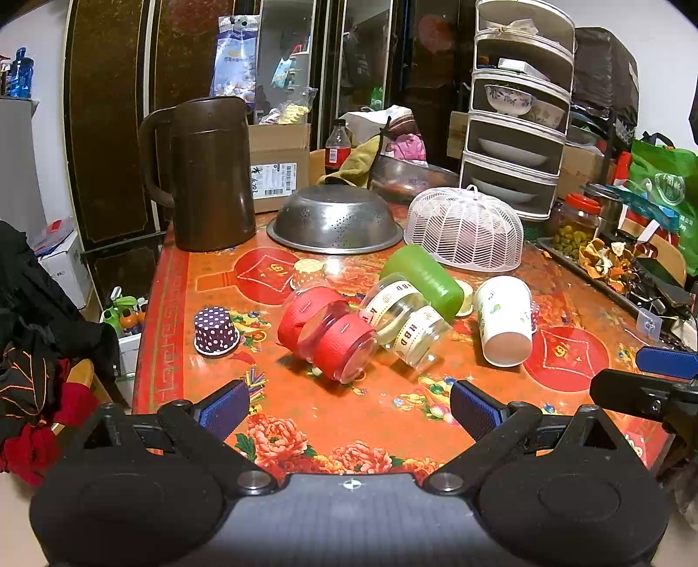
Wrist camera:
> The spot at (452,64) — depth in inches?
43.0 inches
> Looking at this photo, is the spot at (193,531) or the spot at (238,390) farther from where the picture was taken?
the spot at (238,390)
> Estimate the distance between the camera and the spot at (583,469). Use inches.
2.0 inches
